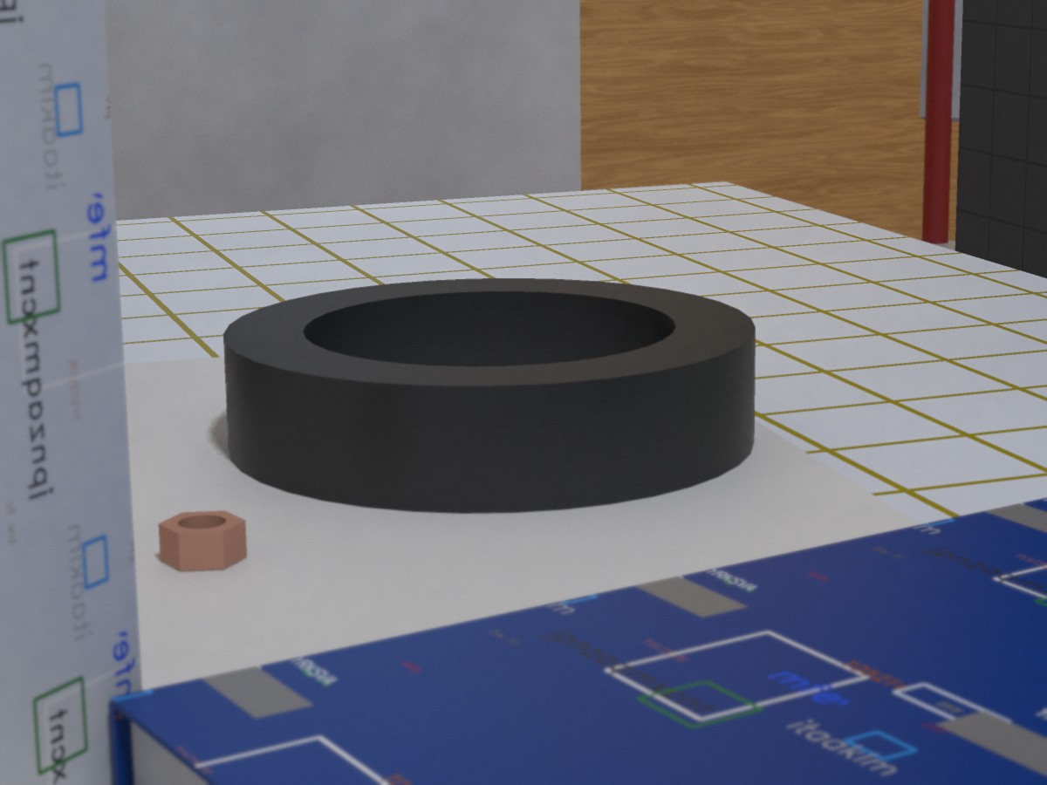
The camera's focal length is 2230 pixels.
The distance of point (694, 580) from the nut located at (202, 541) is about 0.095 metres.
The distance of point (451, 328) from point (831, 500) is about 0.113 metres.
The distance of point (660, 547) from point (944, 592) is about 0.079 metres.
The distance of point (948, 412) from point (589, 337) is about 0.080 metres.
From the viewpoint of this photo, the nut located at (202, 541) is 0.376 metres away.
